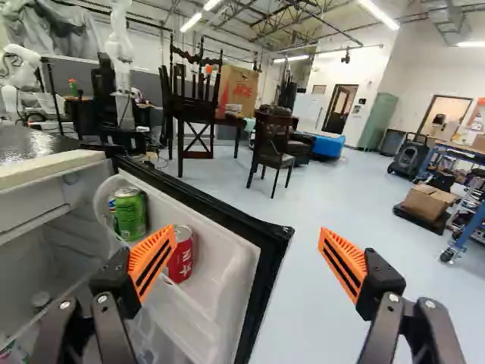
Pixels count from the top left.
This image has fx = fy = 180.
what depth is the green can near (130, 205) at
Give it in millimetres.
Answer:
384 mm
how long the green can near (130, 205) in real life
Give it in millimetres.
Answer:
121 mm
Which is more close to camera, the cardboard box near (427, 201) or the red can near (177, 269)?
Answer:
the red can
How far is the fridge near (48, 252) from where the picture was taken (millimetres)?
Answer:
583 mm
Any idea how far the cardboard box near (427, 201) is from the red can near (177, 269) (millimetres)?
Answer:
2981 mm
